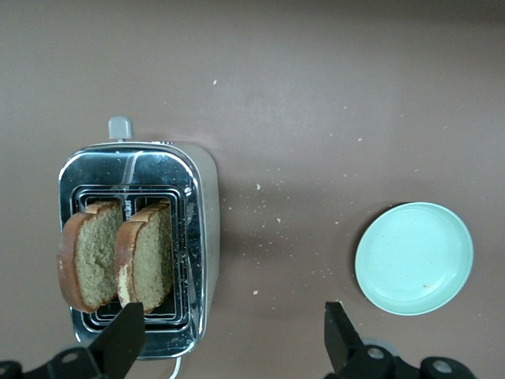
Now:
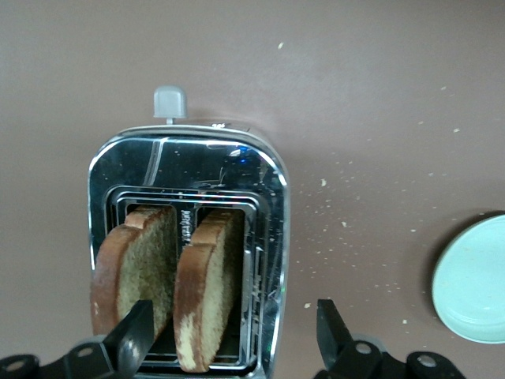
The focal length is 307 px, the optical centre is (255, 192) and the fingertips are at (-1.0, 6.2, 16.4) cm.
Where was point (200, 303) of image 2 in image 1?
[132, 258]
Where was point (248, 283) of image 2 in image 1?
[176, 252]
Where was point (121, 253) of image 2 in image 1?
[78, 227]
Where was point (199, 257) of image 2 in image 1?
[132, 228]
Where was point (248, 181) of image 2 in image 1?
[168, 177]
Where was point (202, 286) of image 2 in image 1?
[133, 246]
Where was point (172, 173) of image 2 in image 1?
[116, 174]
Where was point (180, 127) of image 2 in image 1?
[122, 143]
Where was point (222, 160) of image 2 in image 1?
[150, 163]
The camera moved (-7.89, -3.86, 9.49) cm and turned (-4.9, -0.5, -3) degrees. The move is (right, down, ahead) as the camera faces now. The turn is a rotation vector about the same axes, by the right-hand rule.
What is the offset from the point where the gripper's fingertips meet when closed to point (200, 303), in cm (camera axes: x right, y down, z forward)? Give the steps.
In image 1: (132, 258)
Lens distortion: small
With the camera's turn undone = (132, 258) rotated by (4.9, 0.5, 3) degrees = (134, 224)
Disparity in y = 224 - 303 = -79 px
Pixels from centre = 224 - 192 = 32 px
Depth = (focal length * move down - pixels from centre * move ahead) / disparity = (307 * (-3.86) - 32 * 9.49) / (-79) = (-1185.02 - 303.68) / (-79) = -1488.7 / (-79) = 18.8 cm
Right of the camera = (x - centre x) * depth / focal length = (200 - 255) * 18.8 / 307 = -3.4 cm
Down from the camera = (y - centre y) * depth / focal length = (303 - 192) * 18.8 / 307 = 6.8 cm
From the fingertips = (right, down, depth) - fingertips = (-3.4, 6.8, 18.8) - (-1.0, 6.2, 16.4) = (-2.4, 0.6, 2.4) cm
Between the fingers? no
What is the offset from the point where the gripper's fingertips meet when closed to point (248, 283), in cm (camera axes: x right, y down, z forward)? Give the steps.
In image 1: (176, 252)
Lens distortion: small
With the camera's turn undone = (176, 252) rotated by (4.9, 0.5, 3) degrees = (177, 221)
Disparity in x = 177 - 248 = -71 px
Pixels from centre = 177 - 255 = -78 px
Depth = (focal length * move right - pixels from centre * move ahead) / disparity = (307 * (-7.89) - (-78) * 9.49) / (-71) = (-2422.23 - (-740.22)) / (-71) = -1682.01 / (-71) = 23.7 cm
Right of the camera = (x - centre x) * depth / focal length = (248 - 255) * 23.7 / 307 = -0.5 cm
Down from the camera = (y - centre y) * depth / focal length = (283 - 192) * 23.7 / 307 = 7.0 cm
From the fingertips = (right, down, depth) - fingertips = (-0.5, 7.0, 23.7) - (-1.0, 6.2, 16.4) = (0.5, 0.8, 7.3) cm
Between the fingers? no
